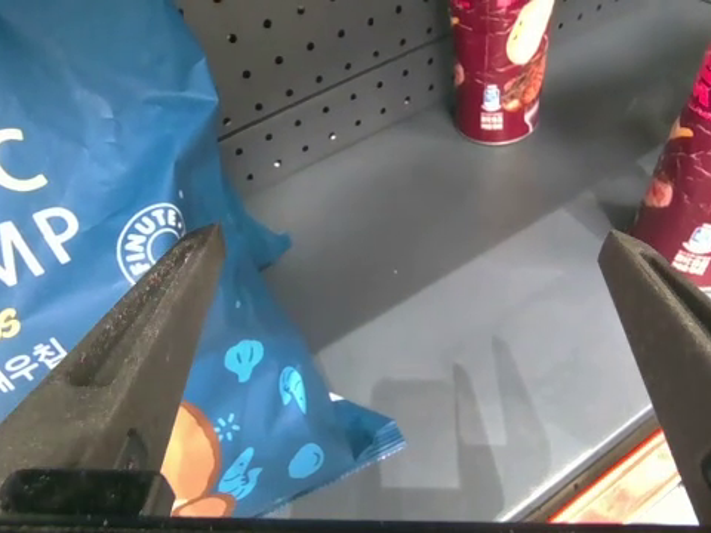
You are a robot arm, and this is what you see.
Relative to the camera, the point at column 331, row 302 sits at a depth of 315 millimetres.
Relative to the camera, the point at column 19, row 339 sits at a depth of 150 millimetres.
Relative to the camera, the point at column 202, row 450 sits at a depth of 183 millimetres.
